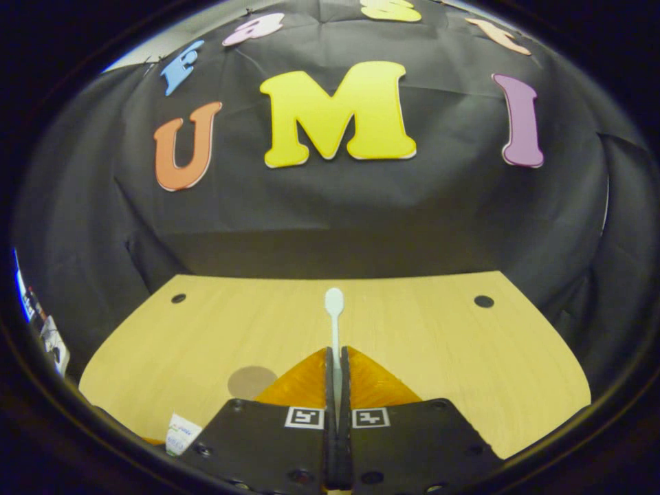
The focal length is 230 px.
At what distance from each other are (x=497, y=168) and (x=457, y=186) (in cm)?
12.6

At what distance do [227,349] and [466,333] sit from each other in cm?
46.8

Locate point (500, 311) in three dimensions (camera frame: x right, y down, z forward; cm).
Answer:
(38.0, 15.9, 36.6)

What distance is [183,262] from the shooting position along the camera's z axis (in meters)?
0.656

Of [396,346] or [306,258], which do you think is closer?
[396,346]

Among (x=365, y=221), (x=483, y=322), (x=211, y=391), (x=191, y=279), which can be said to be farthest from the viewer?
(x=191, y=279)

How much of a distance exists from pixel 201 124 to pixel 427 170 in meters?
0.632

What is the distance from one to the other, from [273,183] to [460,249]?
0.505 metres

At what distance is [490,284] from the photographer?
0.465 metres

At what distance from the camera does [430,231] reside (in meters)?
0.489

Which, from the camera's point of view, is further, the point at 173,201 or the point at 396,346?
the point at 173,201

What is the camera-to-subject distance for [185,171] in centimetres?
52.1

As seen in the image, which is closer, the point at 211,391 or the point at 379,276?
the point at 211,391

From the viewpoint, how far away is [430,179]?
43.3 centimetres

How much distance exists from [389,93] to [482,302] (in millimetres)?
582

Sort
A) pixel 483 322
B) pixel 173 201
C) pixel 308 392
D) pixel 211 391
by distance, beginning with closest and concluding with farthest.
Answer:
pixel 308 392 → pixel 211 391 → pixel 483 322 → pixel 173 201

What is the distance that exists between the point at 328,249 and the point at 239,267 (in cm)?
28.2

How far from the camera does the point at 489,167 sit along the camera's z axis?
380mm

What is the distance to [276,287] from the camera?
584 mm

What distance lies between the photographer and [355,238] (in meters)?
0.530

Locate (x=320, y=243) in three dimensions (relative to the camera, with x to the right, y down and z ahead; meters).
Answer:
(-0.023, -0.013, 0.550)

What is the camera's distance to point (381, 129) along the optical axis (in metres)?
0.410

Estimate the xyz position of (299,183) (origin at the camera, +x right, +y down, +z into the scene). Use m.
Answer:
(-0.073, -0.170, 0.501)
